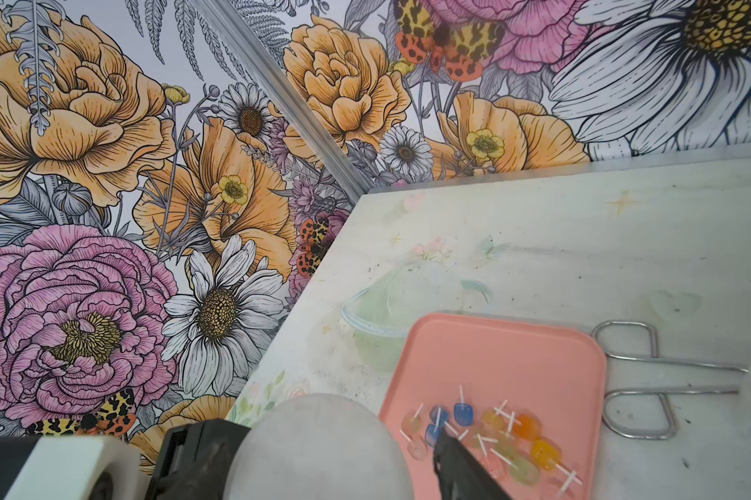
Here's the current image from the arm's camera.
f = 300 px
(1) Hey, is the pink tray located at <537, 365> off to the left of your fingertips? True or false?
Solution: false
(2) Compared to the pale round lid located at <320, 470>, does the pink tray located at <537, 365> lie to the left or the right in this wrist-camera image?
Solution: right
(3) Tell me: is the pink tray located at <537, 365> closer to or farther from the camera than the pale round lid?
Solution: farther
